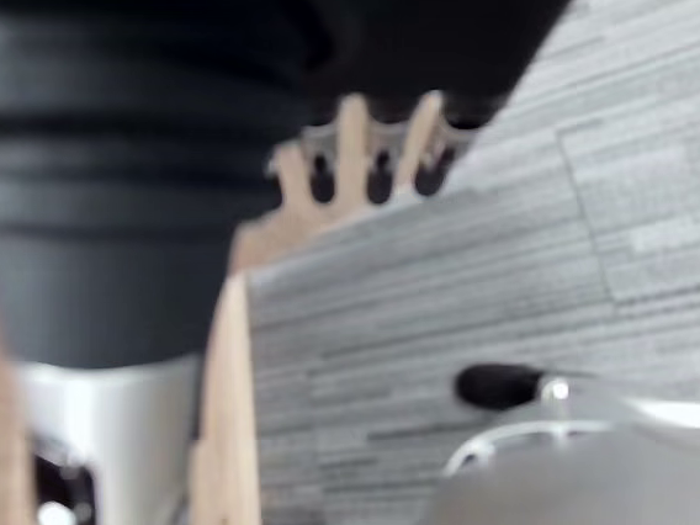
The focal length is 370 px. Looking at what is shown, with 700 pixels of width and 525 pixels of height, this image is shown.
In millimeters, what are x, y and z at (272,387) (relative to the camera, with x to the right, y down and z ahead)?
(-142, 231, 670)

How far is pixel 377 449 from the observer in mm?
584

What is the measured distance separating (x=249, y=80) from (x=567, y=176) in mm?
678

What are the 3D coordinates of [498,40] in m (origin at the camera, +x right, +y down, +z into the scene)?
(0.026, -0.039, 0.069)

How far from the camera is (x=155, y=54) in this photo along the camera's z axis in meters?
0.04

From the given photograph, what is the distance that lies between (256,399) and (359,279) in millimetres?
294

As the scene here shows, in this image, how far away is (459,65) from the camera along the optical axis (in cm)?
7.6

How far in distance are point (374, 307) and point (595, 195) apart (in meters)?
0.38

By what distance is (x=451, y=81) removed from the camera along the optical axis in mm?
81

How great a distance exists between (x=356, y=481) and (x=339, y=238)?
416mm

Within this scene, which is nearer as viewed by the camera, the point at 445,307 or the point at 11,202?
the point at 11,202

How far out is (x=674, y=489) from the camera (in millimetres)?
165

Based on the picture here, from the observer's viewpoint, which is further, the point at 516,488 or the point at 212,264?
the point at 516,488

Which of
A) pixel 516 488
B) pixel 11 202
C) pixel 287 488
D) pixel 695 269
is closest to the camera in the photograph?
pixel 11 202

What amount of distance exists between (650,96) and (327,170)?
2.227 feet

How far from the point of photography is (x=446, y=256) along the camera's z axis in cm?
63.5

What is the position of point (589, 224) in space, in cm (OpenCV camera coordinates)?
(36.0, -5.6, 58.2)

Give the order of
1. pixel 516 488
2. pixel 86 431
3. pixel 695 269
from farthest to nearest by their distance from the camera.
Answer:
pixel 695 269
pixel 516 488
pixel 86 431

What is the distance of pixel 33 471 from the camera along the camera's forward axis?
7.1cm

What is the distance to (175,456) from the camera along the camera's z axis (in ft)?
0.27

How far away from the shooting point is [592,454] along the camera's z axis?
206 mm

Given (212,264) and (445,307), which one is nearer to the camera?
(212,264)
